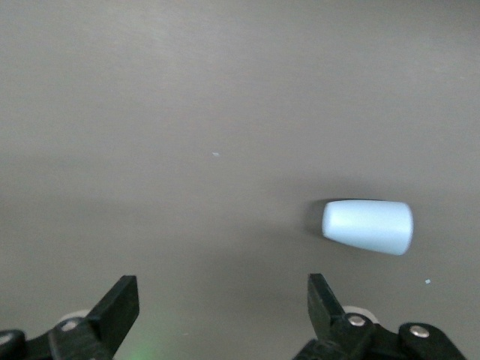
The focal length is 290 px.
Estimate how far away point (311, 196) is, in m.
0.46
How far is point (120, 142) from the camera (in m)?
0.45
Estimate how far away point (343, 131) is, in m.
0.43
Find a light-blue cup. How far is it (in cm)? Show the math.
Position in the image: (373, 225)
Edge pixels: (363, 248), (371, 200)
Span in pixels = √((371 − 363)² + (248 − 200)²) = 49 px
Physical span ≈ 7.1 cm
Distance = focal length × physical span / span in pixels = 290 × 7.1 / 49 = 42.0 cm
